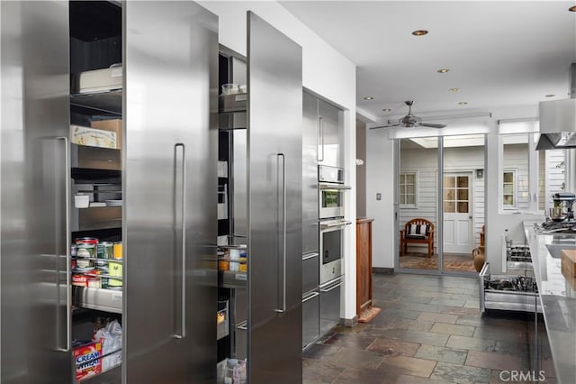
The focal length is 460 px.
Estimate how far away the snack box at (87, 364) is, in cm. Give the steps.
Endpoints: (87, 343), (87, 378)
Actual size ≈ 14.0 cm
Size in pixels = 378 - 343 = 35 px
Distance from the camera = focal length · actual size / size in pixels = 460 · 14.0 / 35 = 184.0 cm
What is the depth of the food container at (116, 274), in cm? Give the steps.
Endpoints: (115, 261), (115, 287)
Actual size ≈ 10.1 cm
Size in pixels = 287 - 261 = 26 px
Distance from the camera = focal length · actual size / size in pixels = 460 · 10.1 / 26 = 178.7 cm
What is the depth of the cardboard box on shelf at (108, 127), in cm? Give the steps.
Endpoints: (90, 126), (122, 126)
Actual size ≈ 14.3 cm
Size in pixels = 122 - 90 = 32 px
Distance from the camera = focal length · actual size / size in pixels = 460 · 14.3 / 32 = 205.6 cm
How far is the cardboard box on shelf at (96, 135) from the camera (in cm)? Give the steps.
Endpoints: (70, 133), (117, 141)
Actual size ≈ 19.4 cm
Size in pixels = √((117 - 70)² + (141 - 133)²) = 48 px
Distance from the camera = focal length · actual size / size in pixels = 460 · 19.4 / 48 = 185.9 cm
